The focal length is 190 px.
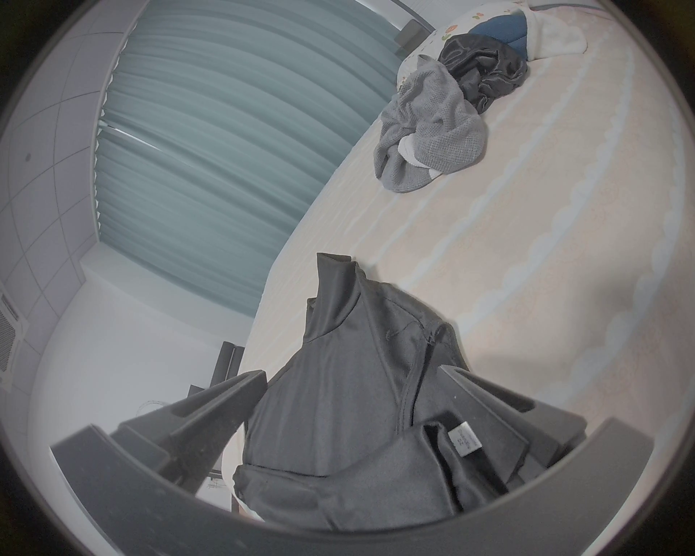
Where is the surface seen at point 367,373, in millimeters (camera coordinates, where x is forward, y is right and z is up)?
(181, 21, -98)

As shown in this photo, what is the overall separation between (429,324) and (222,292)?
2624 millimetres

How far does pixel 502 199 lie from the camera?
13.2 cm

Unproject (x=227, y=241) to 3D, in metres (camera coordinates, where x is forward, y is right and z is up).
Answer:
(1.685, -1.206, 0.374)

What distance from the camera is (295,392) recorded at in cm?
28.0

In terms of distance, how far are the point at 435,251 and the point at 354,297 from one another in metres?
0.12

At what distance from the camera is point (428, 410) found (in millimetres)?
116

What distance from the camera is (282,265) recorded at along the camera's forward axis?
3.429 ft

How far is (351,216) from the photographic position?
1.396ft

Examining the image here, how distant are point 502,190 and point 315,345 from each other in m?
0.31

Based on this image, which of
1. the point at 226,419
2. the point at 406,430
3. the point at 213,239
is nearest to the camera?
the point at 226,419

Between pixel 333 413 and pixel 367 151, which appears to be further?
pixel 367 151

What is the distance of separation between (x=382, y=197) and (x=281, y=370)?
16.04 inches

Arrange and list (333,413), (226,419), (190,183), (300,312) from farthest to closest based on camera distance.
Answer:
(190,183) > (300,312) > (333,413) > (226,419)

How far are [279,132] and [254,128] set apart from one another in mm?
197

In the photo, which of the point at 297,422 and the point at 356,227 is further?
the point at 356,227

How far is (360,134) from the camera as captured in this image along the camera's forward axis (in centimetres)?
115.6

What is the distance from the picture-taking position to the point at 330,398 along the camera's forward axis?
0.682ft

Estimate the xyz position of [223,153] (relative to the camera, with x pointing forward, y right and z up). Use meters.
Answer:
(1.146, -0.979, 0.985)

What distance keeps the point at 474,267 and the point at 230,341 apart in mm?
2696

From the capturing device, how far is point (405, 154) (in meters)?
0.25

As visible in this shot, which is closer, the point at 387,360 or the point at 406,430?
the point at 406,430

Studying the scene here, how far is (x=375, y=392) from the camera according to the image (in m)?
0.16
